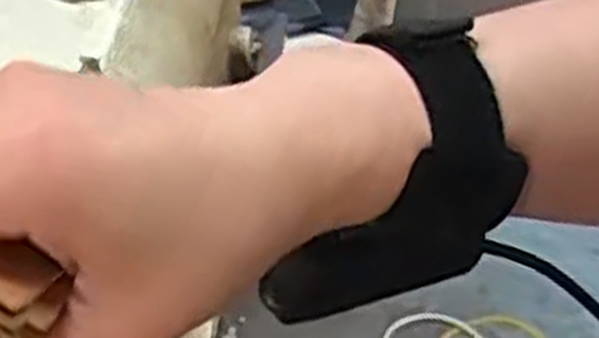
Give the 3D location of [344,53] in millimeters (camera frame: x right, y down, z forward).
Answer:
(12, -32, 293)

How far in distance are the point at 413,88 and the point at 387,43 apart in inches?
0.82

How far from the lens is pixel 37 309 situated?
0.242m

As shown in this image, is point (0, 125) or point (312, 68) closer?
point (0, 125)

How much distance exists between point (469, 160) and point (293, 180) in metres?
0.049

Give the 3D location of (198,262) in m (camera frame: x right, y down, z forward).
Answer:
(-0.024, 0.022, 0.259)

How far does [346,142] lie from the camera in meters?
0.275

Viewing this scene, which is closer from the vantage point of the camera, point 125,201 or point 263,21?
point 125,201

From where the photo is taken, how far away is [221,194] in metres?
0.261

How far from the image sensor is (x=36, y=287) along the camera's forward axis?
0.801 ft

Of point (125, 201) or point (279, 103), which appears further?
point (279, 103)

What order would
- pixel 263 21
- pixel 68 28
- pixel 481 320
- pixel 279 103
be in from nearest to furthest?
pixel 279 103
pixel 68 28
pixel 481 320
pixel 263 21

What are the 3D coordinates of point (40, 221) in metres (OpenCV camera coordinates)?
(-0.058, 0.012, 0.240)

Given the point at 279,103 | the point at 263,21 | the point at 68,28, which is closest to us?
the point at 279,103

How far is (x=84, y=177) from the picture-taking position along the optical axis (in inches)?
9.41

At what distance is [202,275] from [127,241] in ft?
0.075

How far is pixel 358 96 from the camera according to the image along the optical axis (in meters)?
0.282

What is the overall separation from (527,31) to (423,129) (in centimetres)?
4.6

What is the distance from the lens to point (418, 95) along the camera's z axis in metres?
0.282

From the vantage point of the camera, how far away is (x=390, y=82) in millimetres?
284

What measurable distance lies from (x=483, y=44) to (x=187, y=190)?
9.6 centimetres

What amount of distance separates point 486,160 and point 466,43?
3.3cm

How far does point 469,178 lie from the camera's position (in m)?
0.285
